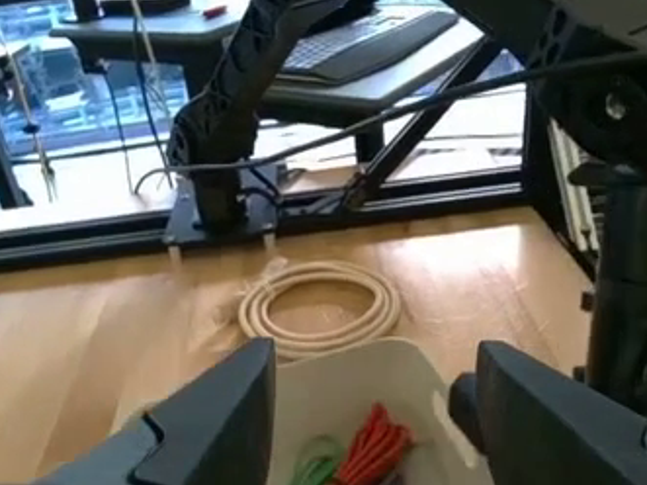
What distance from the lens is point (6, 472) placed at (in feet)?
1.529

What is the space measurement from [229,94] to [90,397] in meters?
0.303

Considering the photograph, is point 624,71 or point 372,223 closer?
point 624,71

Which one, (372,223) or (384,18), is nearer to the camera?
(372,223)

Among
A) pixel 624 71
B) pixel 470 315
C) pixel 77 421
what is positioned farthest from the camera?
pixel 470 315

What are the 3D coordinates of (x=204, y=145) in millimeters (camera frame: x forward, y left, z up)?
(663, 125, 101)

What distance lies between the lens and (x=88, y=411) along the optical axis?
1.691 feet

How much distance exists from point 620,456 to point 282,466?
0.398 meters

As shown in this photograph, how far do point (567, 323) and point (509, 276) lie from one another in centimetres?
8.6

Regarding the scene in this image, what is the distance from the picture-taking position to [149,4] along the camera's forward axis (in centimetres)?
121.9

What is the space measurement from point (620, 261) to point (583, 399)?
27.0cm

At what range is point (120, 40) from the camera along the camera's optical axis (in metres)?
1.178

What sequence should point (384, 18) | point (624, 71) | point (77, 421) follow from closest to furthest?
1. point (624, 71)
2. point (77, 421)
3. point (384, 18)

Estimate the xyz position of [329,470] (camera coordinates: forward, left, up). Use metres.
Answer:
(0.402, -0.004, -0.146)

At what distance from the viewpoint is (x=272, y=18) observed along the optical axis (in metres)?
0.469

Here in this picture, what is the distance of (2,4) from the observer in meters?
3.167

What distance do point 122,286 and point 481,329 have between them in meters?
0.379

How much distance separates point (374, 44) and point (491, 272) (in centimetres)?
62.0

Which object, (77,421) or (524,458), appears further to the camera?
(77,421)

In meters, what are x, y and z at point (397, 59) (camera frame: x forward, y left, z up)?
(1.050, -0.122, 0.300)

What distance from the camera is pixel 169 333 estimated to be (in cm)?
60.0

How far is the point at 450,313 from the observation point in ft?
1.900

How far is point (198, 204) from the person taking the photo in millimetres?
711
